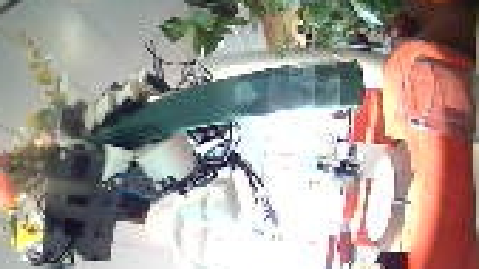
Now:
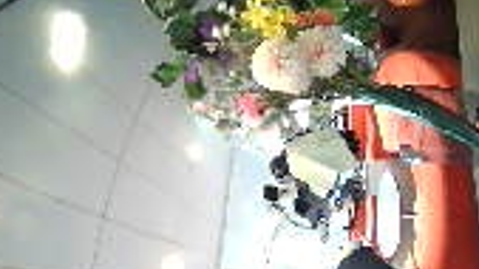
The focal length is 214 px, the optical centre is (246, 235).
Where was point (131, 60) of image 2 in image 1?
[138, 13]
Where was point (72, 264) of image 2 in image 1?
hidden
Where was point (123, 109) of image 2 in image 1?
[123, 60]
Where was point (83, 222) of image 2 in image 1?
hidden
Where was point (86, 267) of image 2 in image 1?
hidden
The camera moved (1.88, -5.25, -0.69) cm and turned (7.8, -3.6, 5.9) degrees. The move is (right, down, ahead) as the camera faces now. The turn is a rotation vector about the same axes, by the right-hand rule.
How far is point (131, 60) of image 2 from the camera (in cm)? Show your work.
Same point in image 1: (138, 13)
Lens distortion: too large to triangulate
Estimated depth ≈ 180.0 cm
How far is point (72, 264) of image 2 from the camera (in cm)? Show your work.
Same point in image 1: hidden, so can't triangulate
Estimated depth ≈ 139.5 cm
